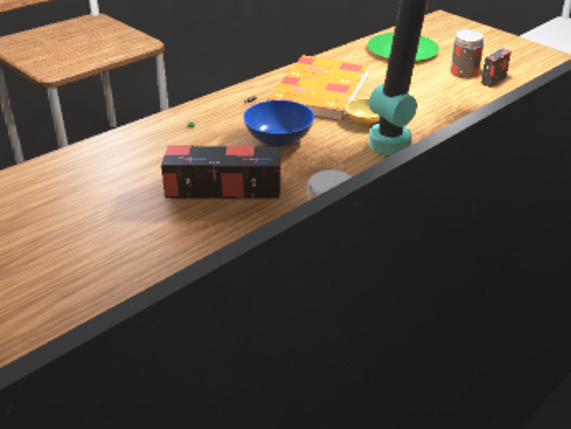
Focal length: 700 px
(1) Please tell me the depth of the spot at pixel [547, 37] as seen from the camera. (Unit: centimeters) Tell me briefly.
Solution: 243 cm, roughly.
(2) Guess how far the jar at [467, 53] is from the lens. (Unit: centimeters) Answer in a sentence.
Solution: I'd say 162 cm.
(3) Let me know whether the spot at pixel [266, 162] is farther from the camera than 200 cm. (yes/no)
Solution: No
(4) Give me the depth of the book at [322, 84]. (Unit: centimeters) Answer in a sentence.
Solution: I'd say 158 cm.
